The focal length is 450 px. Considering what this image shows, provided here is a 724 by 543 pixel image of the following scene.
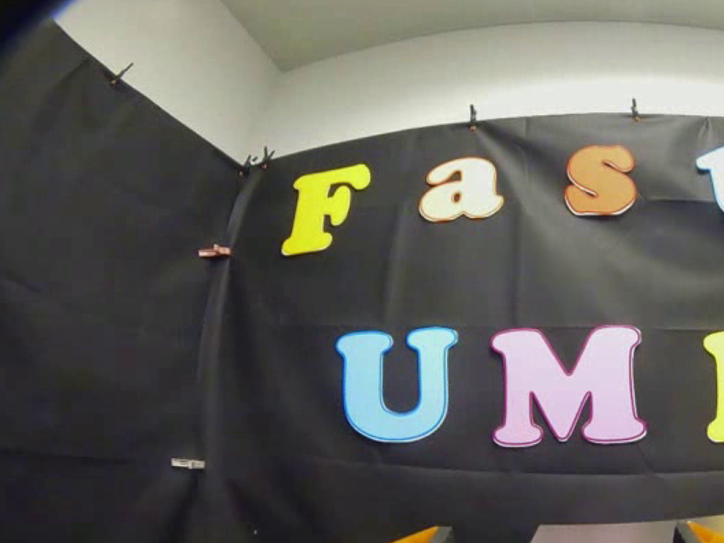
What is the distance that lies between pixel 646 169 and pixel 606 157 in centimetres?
10.5

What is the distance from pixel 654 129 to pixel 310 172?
0.986m

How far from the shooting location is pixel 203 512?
108.0 centimetres

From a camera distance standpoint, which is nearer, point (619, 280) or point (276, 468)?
point (619, 280)

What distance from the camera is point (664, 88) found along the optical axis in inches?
41.09

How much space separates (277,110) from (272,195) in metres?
0.668

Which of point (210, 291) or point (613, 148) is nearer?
point (613, 148)

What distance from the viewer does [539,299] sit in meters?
0.870

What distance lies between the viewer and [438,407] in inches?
34.43

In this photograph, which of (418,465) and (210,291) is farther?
(210,291)

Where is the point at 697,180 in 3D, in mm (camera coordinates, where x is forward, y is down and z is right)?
(815, -286, 730)

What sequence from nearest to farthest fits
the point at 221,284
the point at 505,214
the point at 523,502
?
the point at 523,502, the point at 505,214, the point at 221,284

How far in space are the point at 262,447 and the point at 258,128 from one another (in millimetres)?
1421

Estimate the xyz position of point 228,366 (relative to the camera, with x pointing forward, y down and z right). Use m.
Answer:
(1.219, 0.272, -0.396)

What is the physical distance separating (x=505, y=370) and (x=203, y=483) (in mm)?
936

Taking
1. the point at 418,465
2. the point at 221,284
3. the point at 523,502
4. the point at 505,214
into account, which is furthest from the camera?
the point at 221,284

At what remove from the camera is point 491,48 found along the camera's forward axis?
1456 millimetres

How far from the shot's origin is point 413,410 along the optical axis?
899mm

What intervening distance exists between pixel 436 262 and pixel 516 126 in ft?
1.572

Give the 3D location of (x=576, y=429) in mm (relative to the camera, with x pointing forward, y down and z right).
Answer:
(722, 343, 390)

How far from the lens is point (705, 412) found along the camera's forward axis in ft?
2.009

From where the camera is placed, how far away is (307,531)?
913mm

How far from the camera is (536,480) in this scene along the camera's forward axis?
0.716 meters
